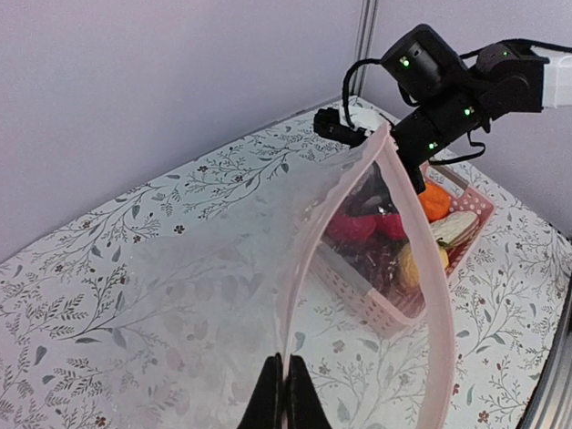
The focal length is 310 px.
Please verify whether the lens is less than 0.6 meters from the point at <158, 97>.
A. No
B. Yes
B.
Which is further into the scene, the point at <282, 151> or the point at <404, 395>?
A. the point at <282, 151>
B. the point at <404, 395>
A.
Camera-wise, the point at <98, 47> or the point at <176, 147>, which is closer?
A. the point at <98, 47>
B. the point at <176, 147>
A.
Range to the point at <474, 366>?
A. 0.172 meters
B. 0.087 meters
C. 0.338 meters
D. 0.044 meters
C.
